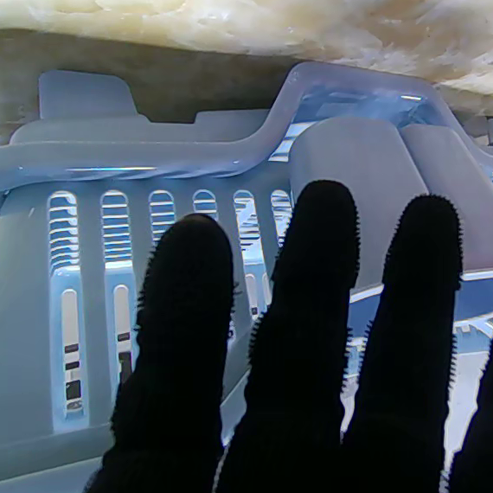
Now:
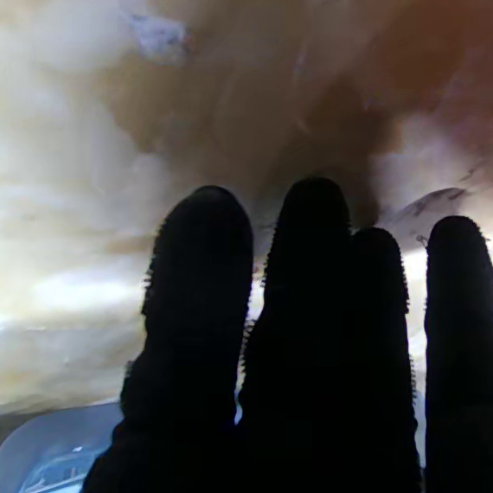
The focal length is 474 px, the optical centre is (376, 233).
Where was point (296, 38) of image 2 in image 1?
out of view
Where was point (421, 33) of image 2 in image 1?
out of view
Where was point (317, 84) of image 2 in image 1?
out of view
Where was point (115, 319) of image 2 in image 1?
out of view
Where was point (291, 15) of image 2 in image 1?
out of view
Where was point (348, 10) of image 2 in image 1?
out of view
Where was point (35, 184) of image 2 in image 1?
out of view
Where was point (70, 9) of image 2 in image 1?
out of view
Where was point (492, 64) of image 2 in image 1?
out of view
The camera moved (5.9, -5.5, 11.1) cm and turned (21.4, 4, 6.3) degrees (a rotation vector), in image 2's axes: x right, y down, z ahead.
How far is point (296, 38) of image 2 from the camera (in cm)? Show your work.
Same point in image 1: out of view, so can't triangulate
Depth: about 8.8 cm
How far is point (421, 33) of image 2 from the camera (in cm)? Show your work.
Same point in image 1: out of view, so can't triangulate
Depth: about 9.6 cm
